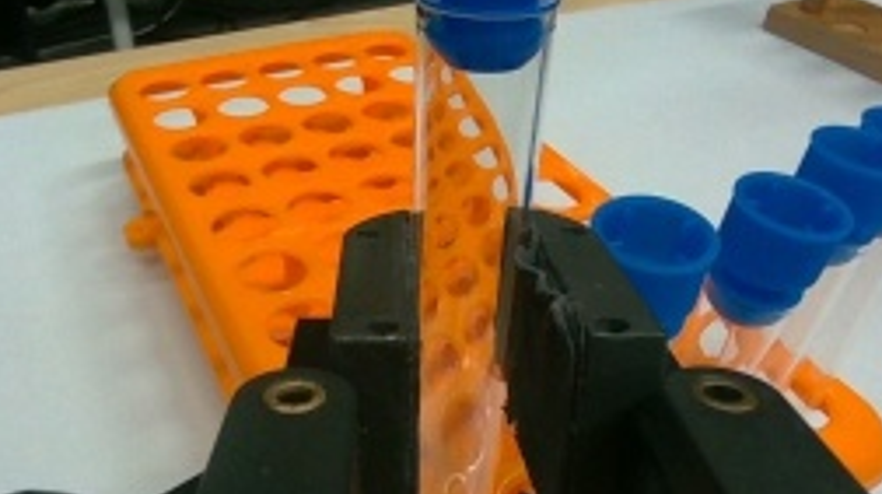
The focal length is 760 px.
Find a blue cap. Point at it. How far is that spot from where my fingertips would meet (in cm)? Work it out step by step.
Where the fingertips would meet: pixel (462, 297), depth ≈ 11.2 cm
Blue cap: pixel (656, 236), depth ≈ 8.8 cm
Forward = object depth − fingertip depth = 8.8 − 11.2 = -2.4 cm
Right of the fingertips ≈ 2.0 cm
Down from the fingertips ≈ -0.9 cm
Total distance = √(forward² + right² + down²) = √((-2.4)² + 2.0² + (-0.9)²) = 3.3 cm
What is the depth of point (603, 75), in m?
0.411
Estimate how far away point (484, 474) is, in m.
0.093
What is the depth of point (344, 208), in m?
0.224
